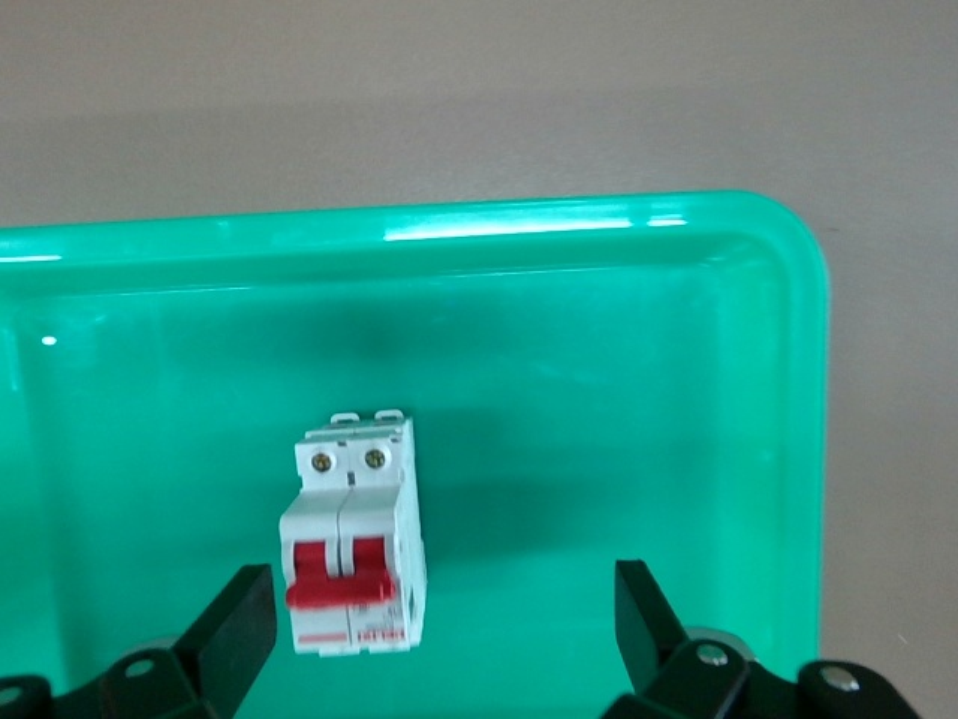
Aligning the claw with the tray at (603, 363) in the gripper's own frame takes 60 mm right and 51 mm up.
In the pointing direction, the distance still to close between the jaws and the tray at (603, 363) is 76 mm.
